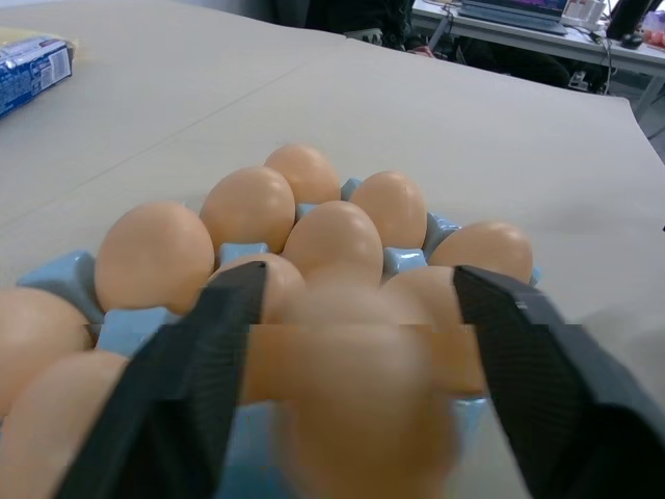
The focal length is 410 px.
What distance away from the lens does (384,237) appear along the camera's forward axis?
186 mm

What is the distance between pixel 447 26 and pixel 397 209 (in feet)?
4.250

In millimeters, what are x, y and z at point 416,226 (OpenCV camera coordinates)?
(39, -11, 188)

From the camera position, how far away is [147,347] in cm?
7.1

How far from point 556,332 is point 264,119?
334 mm

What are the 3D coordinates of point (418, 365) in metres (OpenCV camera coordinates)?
(0.020, 0.026, 0.093)

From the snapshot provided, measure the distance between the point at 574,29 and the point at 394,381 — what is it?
5.334ft

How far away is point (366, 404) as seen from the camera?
0.086m

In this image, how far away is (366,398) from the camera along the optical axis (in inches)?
3.41

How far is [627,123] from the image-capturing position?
0.496 meters

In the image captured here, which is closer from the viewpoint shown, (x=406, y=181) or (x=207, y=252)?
(x=207, y=252)

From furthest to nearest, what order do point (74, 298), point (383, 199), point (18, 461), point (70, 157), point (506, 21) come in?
point (506, 21), point (70, 157), point (383, 199), point (74, 298), point (18, 461)

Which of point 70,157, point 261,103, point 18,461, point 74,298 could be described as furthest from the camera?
point 261,103

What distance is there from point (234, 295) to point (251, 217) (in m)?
0.092

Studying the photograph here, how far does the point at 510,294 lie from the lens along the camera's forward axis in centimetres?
8.1

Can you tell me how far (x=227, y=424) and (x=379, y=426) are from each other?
0.031 metres

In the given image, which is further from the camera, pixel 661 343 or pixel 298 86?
pixel 298 86

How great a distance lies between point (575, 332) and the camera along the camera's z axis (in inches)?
2.81

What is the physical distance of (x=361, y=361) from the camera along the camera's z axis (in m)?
0.091

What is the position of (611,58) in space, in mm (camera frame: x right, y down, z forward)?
(826, -569, 1192)

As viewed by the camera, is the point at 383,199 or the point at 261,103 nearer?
the point at 383,199

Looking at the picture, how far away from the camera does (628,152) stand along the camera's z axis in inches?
16.27

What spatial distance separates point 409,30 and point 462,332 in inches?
40.69
